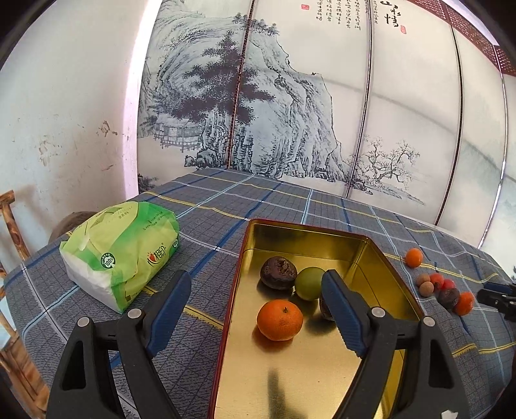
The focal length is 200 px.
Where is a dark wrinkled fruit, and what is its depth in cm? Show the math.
Position in the image: (279, 272)
Edge pixels: (274, 289), (283, 256)
Apparent size = √((283 − 274)² + (289 − 256)²) = 34 px
Real size ≈ 3.7 cm
Distance from the camera = focal length × real size / apparent size = 200 × 3.7 / 34 = 21.8 cm
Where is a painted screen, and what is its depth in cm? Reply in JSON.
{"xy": [322, 112], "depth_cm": 63.2}
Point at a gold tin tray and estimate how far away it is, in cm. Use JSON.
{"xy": [309, 370], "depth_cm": 12.5}
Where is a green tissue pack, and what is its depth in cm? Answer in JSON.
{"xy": [121, 251], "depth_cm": 15.5}
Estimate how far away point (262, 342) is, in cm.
15.0
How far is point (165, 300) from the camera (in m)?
0.08
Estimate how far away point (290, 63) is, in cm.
56.5
